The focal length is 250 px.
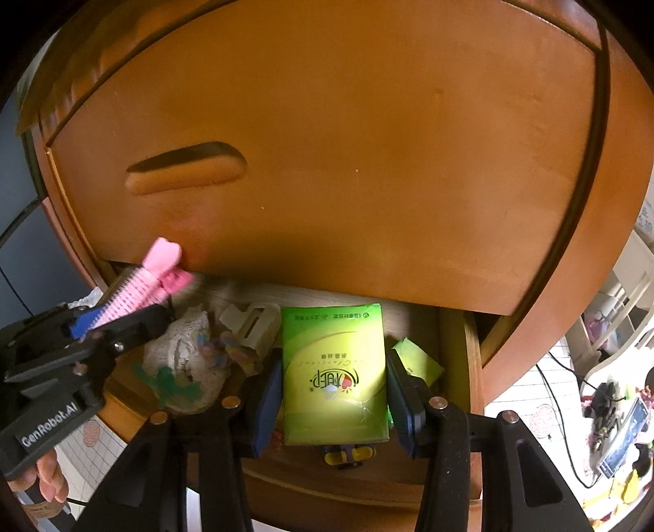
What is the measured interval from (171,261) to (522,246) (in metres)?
0.203

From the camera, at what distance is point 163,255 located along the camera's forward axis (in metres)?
0.144

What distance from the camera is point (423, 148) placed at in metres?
0.074

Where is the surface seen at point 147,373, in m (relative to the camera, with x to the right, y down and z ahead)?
(-0.159, 0.074, 0.165)

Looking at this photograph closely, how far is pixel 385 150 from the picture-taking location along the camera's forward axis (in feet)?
0.258

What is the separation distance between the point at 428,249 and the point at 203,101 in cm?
11.7

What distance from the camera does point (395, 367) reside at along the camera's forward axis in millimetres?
96

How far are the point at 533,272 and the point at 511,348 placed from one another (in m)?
0.062

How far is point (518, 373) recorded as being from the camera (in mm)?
149

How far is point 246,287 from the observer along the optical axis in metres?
0.284

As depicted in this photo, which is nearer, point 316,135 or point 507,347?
point 316,135

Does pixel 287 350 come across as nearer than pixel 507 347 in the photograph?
Yes

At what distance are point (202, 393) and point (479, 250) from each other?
212mm

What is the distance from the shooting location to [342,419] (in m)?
0.093

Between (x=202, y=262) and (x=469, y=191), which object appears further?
(x=202, y=262)

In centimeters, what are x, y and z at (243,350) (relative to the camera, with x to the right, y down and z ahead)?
(-7.5, 5.4, 20.1)

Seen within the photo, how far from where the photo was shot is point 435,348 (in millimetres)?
221

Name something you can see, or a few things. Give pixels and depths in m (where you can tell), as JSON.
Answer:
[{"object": "green tissue pack", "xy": [333, 368], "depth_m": 0.099}, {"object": "small green packet", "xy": [417, 360], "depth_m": 0.198}, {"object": "white lace cloth", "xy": [184, 352]}]
